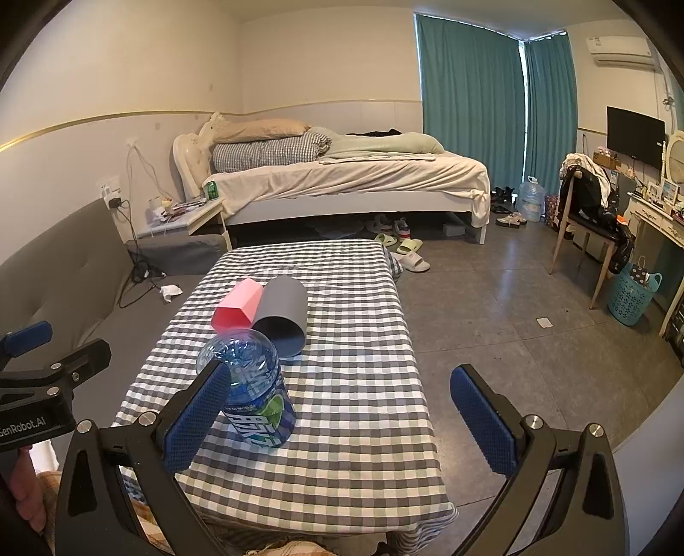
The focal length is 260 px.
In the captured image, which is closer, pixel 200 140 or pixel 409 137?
pixel 200 140

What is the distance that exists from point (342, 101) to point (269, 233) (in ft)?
6.193

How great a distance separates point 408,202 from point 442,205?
0.240 metres

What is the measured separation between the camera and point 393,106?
2516 millimetres

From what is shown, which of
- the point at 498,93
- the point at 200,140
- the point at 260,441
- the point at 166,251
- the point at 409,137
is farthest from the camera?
the point at 498,93

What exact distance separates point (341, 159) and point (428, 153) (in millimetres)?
801

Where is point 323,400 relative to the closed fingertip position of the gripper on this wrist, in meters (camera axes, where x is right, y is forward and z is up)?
(-0.021, 0.143, -0.088)

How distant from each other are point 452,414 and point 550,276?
50.41 inches

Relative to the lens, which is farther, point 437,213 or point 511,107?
point 511,107

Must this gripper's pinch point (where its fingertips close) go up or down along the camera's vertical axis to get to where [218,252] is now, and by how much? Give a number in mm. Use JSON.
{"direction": "up", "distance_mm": 177}

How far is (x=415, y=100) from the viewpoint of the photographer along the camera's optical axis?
8.107ft

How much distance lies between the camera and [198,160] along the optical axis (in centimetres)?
153.2

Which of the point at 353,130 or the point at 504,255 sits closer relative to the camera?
the point at 504,255

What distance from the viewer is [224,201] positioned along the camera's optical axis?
1585 mm

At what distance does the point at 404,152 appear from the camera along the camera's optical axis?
1890mm

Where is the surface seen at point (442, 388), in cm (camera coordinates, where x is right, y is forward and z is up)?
(35.1, 82.5, -35.1)

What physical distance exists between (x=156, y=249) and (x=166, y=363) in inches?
35.37

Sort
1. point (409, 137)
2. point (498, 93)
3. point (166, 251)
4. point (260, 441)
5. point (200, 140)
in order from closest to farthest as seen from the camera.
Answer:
point (260, 441) → point (166, 251) → point (200, 140) → point (409, 137) → point (498, 93)

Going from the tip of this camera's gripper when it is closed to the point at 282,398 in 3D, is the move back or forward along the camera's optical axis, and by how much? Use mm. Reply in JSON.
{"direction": "forward", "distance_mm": 79}

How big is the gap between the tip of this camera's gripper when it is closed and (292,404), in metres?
0.153

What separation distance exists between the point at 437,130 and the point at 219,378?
11.247ft

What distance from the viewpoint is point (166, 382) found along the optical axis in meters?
0.286

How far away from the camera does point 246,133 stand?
1615 millimetres

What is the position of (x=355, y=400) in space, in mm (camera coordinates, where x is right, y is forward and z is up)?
(15, 269, -124)

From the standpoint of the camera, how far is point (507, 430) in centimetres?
6.0

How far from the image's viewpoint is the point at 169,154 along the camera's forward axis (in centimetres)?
135.0

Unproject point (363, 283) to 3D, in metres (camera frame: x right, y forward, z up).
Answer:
(0.038, 0.469, 0.007)
